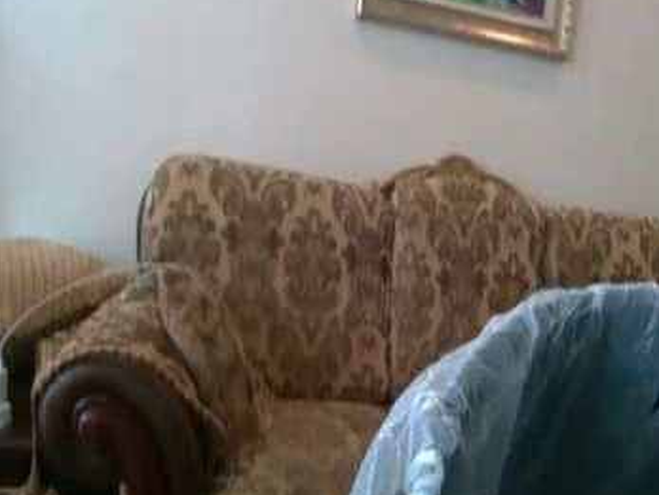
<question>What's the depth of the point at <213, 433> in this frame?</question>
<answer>54.5 inches</answer>
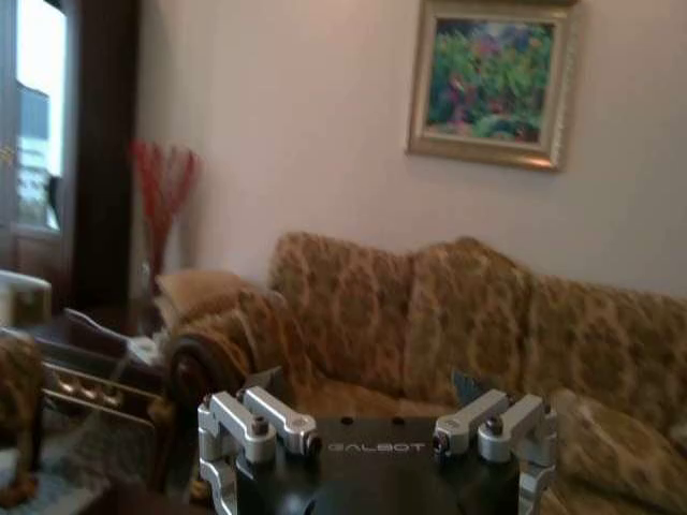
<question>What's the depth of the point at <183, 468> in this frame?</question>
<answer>62.1 inches</answer>
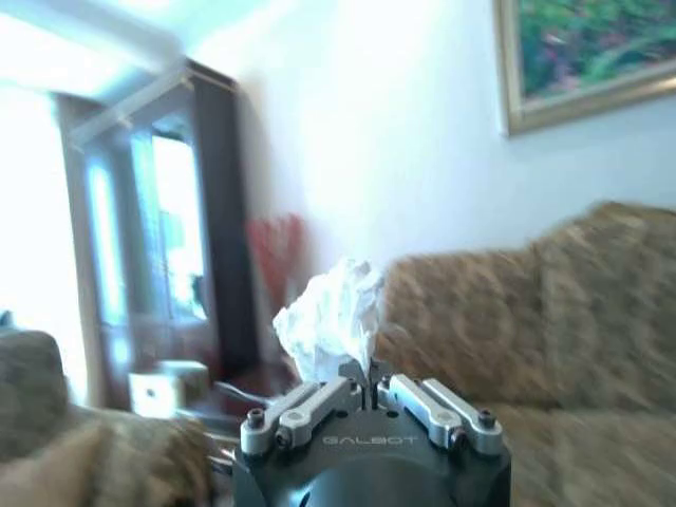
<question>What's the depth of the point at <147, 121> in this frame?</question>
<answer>98.8 inches</answer>
